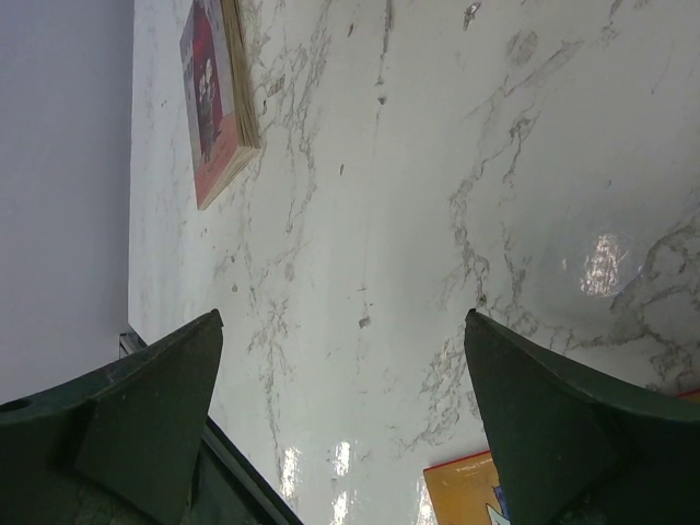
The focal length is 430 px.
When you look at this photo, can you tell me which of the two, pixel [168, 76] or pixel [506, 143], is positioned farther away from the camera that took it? pixel [168, 76]
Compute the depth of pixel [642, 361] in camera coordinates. It's roughly 0.132 m from the lens.
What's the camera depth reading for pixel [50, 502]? That's 0.065 m.
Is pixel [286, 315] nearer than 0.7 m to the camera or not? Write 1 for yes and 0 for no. 1
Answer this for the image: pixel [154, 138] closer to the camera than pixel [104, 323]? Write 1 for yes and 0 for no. 1
